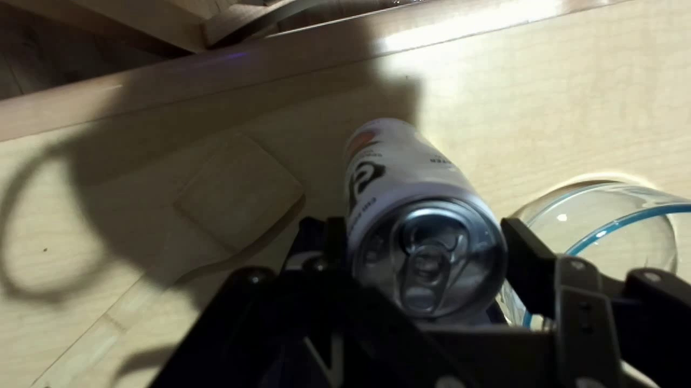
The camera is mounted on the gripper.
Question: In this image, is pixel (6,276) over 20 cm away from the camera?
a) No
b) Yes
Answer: b)

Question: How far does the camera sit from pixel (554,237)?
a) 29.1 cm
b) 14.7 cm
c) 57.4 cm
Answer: a)

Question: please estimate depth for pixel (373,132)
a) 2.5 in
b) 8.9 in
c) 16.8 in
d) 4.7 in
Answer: b)

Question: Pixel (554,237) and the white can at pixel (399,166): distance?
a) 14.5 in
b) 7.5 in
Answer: b)

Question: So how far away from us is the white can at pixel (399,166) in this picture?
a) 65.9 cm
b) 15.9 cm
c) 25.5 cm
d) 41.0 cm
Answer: b)

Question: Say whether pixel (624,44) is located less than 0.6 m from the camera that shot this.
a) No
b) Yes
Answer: b)

